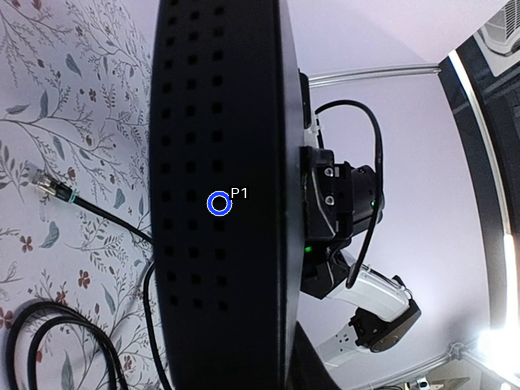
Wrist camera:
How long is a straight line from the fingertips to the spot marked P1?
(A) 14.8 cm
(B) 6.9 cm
B
